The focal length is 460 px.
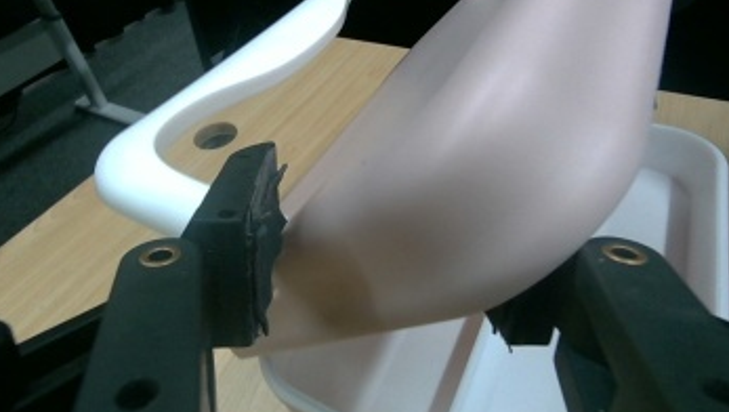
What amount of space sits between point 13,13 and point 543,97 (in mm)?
2193

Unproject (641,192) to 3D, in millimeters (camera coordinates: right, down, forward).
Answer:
(153, -8, 262)

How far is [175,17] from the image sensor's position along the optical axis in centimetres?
230.9

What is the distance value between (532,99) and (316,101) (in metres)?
0.486

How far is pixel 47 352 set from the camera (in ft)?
0.214

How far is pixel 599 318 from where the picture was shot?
66mm

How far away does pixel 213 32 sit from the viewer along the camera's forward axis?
1.472 meters

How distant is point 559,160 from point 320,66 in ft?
1.831

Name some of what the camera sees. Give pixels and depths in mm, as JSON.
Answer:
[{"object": "lid", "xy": [496, 150], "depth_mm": 67}]

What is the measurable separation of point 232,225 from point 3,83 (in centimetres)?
185.1

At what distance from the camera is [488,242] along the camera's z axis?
0.070 meters

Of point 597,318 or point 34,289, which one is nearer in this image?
point 597,318

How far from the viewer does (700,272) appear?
202 mm

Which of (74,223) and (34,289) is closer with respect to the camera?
(34,289)

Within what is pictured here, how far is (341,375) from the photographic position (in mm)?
198

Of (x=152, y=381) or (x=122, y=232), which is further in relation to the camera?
(x=122, y=232)

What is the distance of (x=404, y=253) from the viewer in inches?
2.95

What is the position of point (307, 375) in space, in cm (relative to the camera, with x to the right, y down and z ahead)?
(-2.4, 7.0, 18.9)
